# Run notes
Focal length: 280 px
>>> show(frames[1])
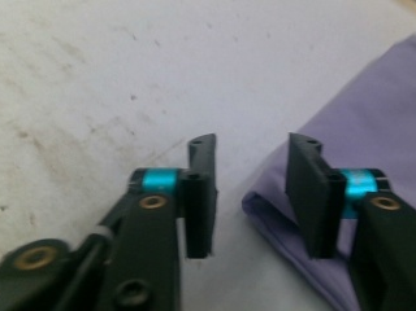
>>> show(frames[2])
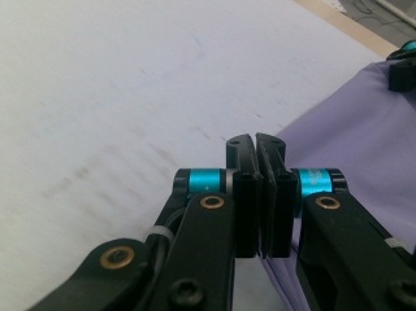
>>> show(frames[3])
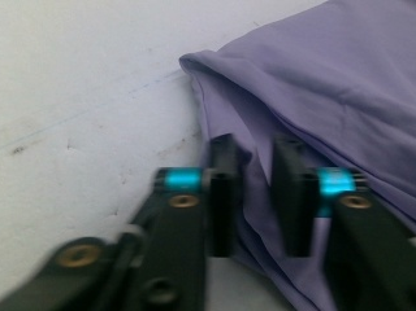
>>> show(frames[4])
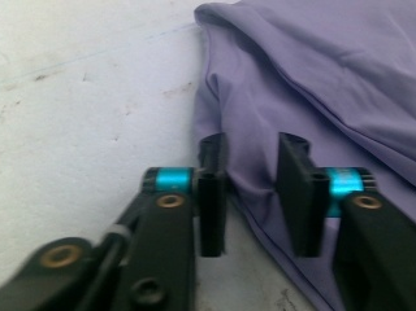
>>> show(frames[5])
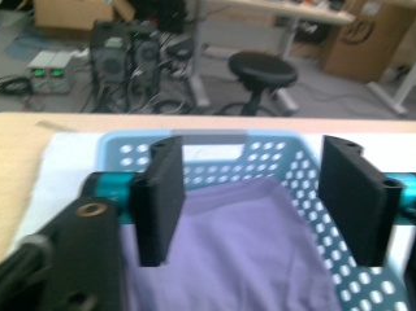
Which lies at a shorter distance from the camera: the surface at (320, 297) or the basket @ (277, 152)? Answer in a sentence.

Depth-wise, of the surface at (320, 297) and the basket @ (277, 152), the nearer is the surface at (320, 297).

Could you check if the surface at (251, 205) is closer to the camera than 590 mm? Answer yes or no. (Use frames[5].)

Yes.

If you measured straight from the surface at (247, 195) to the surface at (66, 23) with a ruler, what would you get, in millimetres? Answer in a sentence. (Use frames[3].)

The straight-line distance between the surface at (247, 195) and the surface at (66, 23) is 144 mm.

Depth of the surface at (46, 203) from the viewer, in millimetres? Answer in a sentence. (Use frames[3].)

Along the camera's viewing axis, the surface at (46, 203) is 109 mm out.

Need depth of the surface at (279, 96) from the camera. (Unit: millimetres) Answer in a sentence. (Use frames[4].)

The distance from the camera to the surface at (279, 96) is 119 mm.

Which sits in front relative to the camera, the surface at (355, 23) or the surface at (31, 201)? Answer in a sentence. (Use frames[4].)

The surface at (355, 23) and the surface at (31, 201) differ in depth, and the closer of them is the surface at (31, 201).

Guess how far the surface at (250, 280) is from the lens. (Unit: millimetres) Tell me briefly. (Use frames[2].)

The surface at (250, 280) is at a depth of 150 mm.

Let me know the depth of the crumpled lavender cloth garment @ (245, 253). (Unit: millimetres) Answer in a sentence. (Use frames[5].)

The camera sees the crumpled lavender cloth garment @ (245, 253) at a depth of 285 mm.

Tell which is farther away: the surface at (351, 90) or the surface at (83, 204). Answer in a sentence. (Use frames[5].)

Of the surface at (351, 90) and the surface at (83, 204), the one sitting further away is the surface at (351, 90).

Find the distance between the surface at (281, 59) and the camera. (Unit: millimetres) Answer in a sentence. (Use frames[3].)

The z-distance from the camera to the surface at (281, 59) is 138 mm.

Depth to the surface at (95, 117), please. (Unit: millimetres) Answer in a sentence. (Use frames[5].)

The surface at (95, 117) has a depth from the camera of 455 mm.

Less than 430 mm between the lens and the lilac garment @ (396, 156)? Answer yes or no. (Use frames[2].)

Yes.

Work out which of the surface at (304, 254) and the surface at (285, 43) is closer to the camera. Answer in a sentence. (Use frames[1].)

Of the surface at (304, 254) and the surface at (285, 43), the lower depth value goes to the surface at (304, 254).

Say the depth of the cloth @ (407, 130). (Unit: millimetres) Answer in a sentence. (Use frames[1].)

The camera sees the cloth @ (407, 130) at a depth of 172 mm.

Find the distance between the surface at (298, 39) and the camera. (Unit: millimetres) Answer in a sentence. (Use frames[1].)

The z-distance from the camera to the surface at (298, 39) is 202 mm.

